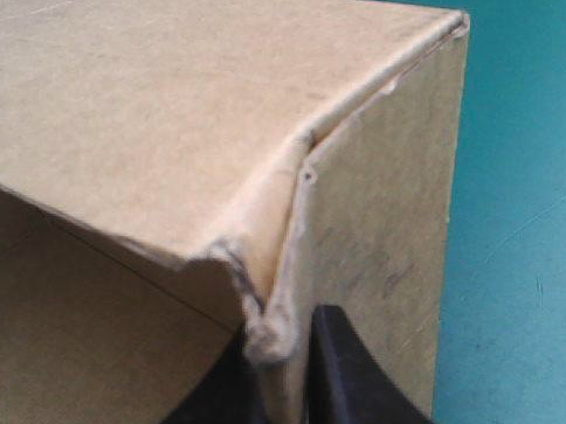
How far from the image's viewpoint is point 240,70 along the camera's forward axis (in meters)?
0.117

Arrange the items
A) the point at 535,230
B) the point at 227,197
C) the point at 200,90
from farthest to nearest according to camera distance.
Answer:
the point at 535,230
the point at 200,90
the point at 227,197

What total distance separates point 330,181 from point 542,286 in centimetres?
19.7

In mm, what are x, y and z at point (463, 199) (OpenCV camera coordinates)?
(94, -7, 300)

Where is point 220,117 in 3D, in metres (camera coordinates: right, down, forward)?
(-0.011, -0.017, 0.105)

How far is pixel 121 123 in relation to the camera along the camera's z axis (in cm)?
10.8

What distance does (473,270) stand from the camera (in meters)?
0.277

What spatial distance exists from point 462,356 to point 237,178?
0.650ft

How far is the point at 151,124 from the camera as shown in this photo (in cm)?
10.6

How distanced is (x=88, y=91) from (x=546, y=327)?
0.216 metres

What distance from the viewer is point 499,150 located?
309mm

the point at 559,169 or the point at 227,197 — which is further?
the point at 559,169

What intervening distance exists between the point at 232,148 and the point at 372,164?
3.2cm

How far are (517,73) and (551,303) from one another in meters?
0.145

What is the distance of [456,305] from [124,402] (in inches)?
5.97

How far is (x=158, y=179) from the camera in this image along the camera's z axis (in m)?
0.093

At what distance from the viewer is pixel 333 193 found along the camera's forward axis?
0.346 feet

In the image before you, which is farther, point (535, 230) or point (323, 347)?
point (535, 230)

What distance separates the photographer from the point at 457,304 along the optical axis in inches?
10.60

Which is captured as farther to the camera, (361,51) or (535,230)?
(535,230)

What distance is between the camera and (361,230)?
121 millimetres

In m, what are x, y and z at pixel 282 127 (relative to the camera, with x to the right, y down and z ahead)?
(0.000, -0.015, 0.100)

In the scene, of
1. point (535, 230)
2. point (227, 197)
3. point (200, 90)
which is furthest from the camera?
point (535, 230)
